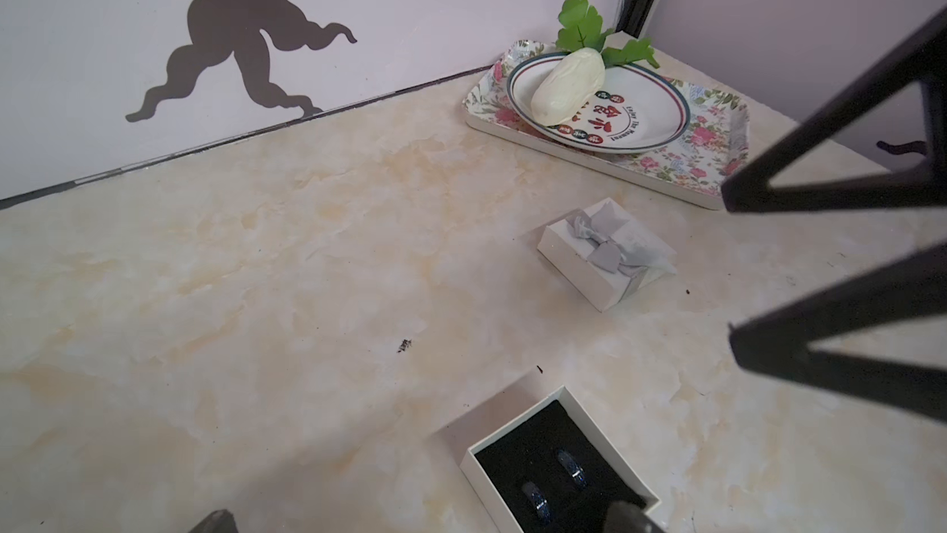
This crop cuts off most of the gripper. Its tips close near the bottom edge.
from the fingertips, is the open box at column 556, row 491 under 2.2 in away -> No
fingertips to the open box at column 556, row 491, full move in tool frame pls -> Right by 2.9 in, down by 3.2 in, forward by 3.1 in
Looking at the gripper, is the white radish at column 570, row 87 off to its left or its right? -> Right
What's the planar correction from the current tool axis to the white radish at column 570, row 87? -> Right by 6.3 in, up by 4.2 in
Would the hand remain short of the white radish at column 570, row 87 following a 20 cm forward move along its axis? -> Yes
